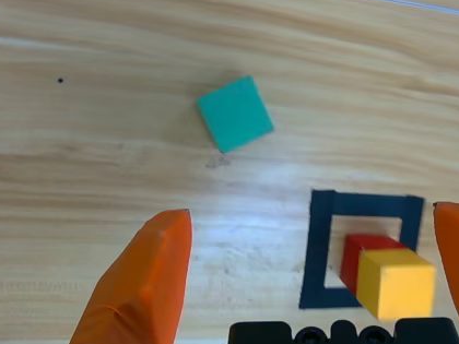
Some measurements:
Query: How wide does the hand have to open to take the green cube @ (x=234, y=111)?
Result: around 1.6 in
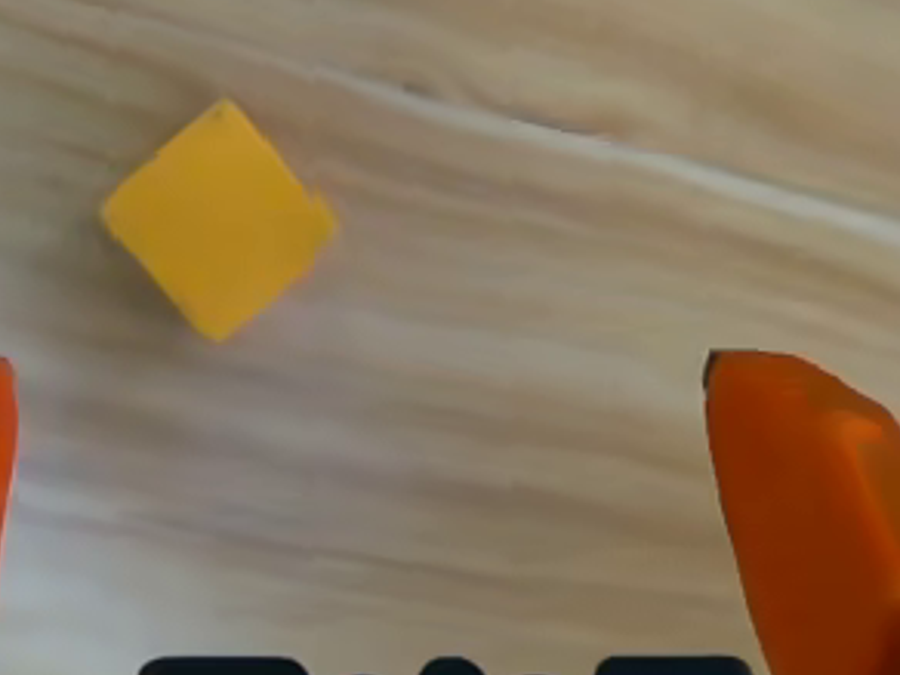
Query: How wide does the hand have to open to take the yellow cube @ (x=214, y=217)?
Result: around 1.5 in
